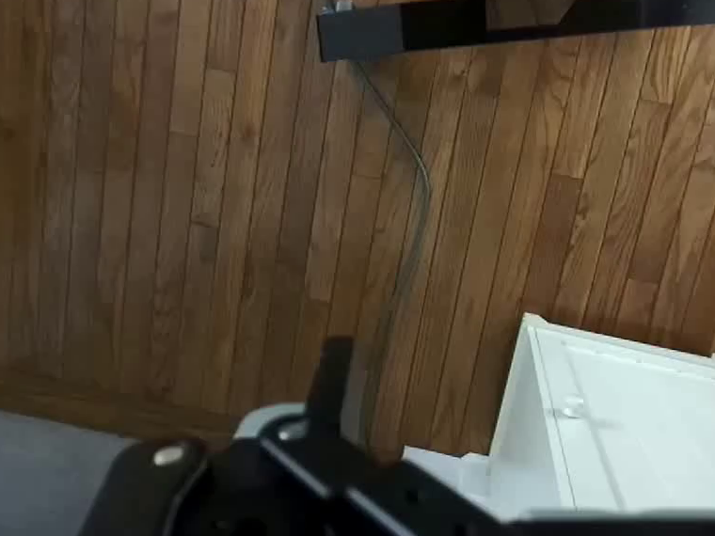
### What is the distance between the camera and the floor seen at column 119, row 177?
About 1.371 m

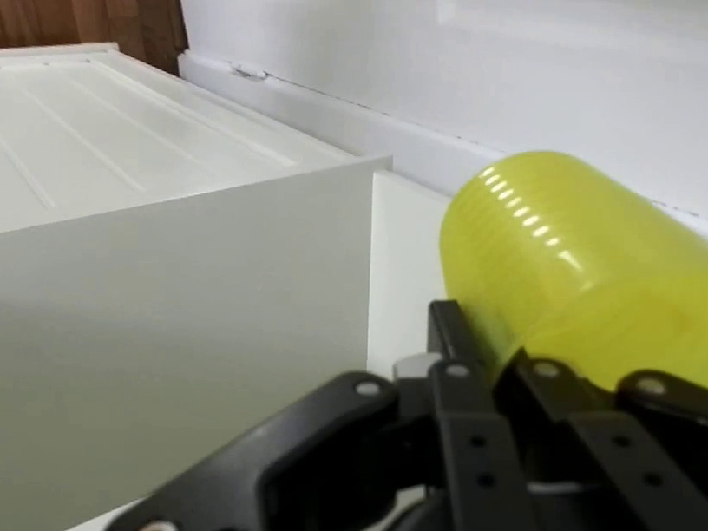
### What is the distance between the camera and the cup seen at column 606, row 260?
About 0.142 m

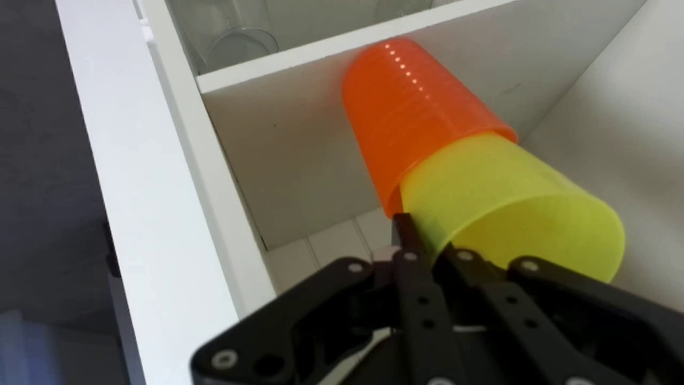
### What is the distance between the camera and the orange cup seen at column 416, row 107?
About 0.190 m

